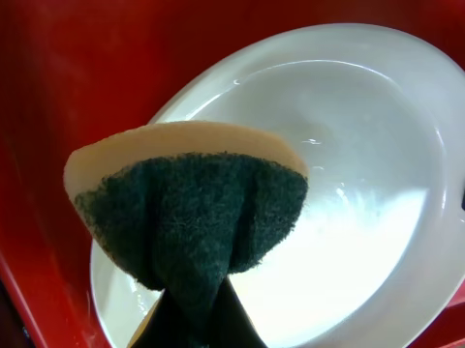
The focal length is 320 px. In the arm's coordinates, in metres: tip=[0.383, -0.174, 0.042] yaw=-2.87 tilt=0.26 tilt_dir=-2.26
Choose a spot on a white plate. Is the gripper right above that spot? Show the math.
White plate: pixel (370, 101)
Going straight down, the gripper lands at: (178, 219)
Gap right in the image ≈ 0.086 m
Gap up in the image ≈ 0.052 m
Image right, in the arm's axes = (cos(yaw), sin(yaw)) = (cos(-2.87), sin(-2.87)) = (-0.963, -0.268)
Image up, in the arm's axes = (-sin(yaw), cos(yaw)) = (0.268, -0.963)
Move = gap right × image right + gap up × image up = 0.086 × (-0.963, -0.268) + 0.052 × (0.268, -0.963) = (-0.069, -0.073) m
Goal = tip + move = (0.383, -0.174) + (-0.069, -0.073) = (0.314, -0.247) m
Distance to move = √((-0.069)² + (-0.073)²) = 0.100 m
Lined up (within 0.02 m)? 0.100 ≥ 0.02, so no
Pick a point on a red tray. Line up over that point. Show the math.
Red tray: pixel (25, 71)
Going straight down, the gripper lands at: (178, 219)
Gap right in the image ≈ -0.053 m
Gap up in the image ≈ 0.063 m
Image right, in the arm's axes = (cos(yaw), sin(yaw)) = (cos(-2.87), sin(-2.87)) = (-0.963, -0.268)
Image up, in the arm's axes = (-sin(yaw), cos(yaw)) = (0.268, -0.963)
Move = gap right × image right + gap up × image up = -0.053 × (-0.963, -0.268) + 0.063 × (0.268, -0.963) = (0.068, -0.046) m
Goal = tip + move = (0.383, -0.174) + (0.068, -0.046) = (0.451, -0.220) m
Distance to move = √(0.068² + (-0.046)²) = 0.082 m
Lined up to begin with (within 0.02 m)? 0.082 ≥ 0.02, so no
